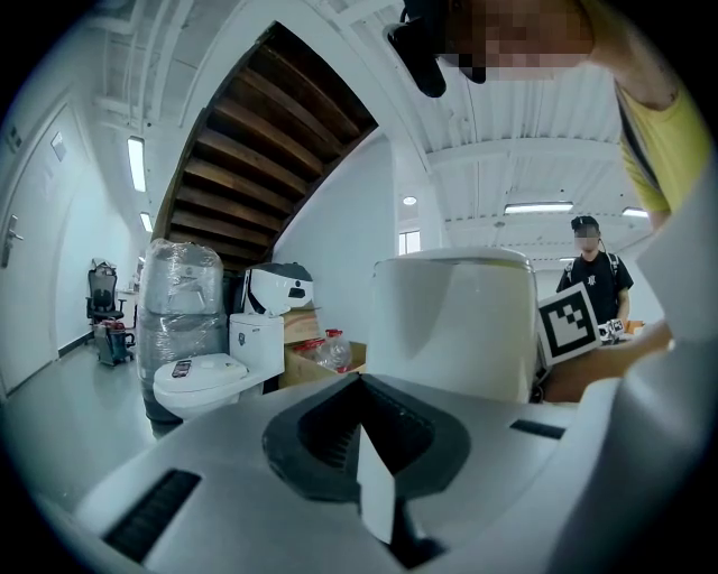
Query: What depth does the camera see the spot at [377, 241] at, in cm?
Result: About 134.5 cm
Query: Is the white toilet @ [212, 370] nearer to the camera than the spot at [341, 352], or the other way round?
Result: The white toilet @ [212, 370]
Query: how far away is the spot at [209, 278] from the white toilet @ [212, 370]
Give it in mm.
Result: About 614 mm
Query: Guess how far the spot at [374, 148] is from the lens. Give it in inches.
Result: About 57.5 in
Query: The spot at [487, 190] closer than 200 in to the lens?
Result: Yes
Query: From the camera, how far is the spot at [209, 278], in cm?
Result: About 88.7 cm
